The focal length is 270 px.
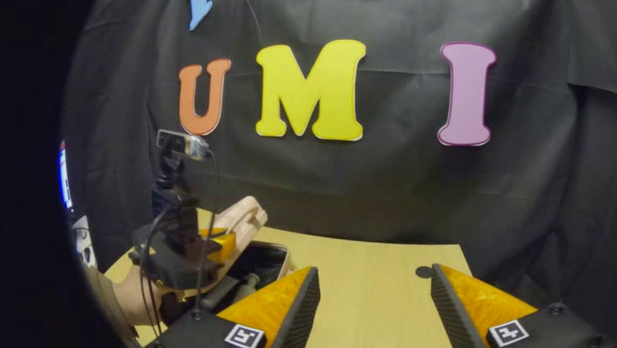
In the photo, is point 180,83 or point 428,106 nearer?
point 428,106

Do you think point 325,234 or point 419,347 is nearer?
point 419,347

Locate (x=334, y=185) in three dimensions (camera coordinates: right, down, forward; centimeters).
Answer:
(8.1, 4.0, 84.7)

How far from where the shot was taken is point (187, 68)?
99.2 cm

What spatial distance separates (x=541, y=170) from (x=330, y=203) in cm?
70.7

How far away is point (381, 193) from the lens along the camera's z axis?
0.807m

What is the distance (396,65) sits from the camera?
68.6 cm

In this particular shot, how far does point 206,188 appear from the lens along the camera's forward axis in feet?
3.527

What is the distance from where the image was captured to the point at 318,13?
2.393 ft

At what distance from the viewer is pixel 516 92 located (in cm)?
59.9

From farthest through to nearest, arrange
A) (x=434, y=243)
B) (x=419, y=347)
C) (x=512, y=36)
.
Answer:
(x=434, y=243) > (x=512, y=36) > (x=419, y=347)

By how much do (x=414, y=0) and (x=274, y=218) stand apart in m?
0.933

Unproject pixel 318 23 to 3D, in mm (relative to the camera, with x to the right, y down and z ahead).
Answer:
(4, -531, 738)

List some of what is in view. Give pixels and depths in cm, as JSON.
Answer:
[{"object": "counter", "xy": [374, 281], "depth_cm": 67.3}]

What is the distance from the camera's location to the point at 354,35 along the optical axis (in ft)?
2.319

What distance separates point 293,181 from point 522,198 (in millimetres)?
761

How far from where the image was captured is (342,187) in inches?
33.03

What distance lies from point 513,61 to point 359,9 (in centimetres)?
50.0
